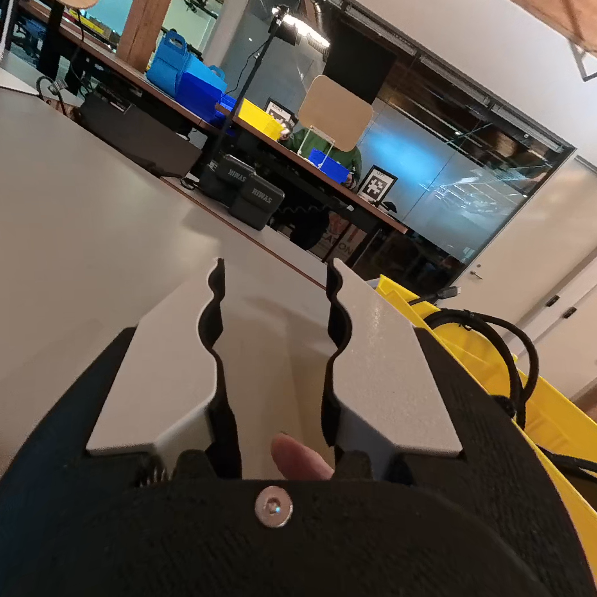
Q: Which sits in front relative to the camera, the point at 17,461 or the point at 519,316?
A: Of the point at 17,461 and the point at 519,316, nearest the camera position is the point at 17,461.
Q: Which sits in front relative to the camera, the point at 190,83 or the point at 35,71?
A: Of the point at 190,83 and the point at 35,71, nearest the camera position is the point at 35,71.
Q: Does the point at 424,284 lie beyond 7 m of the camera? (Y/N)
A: N
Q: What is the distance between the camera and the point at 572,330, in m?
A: The distance from the camera to the point at 572,330 is 4.03 m.
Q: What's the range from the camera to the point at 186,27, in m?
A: The camera's distance to the point at 186,27 comes out to 3.52 m.
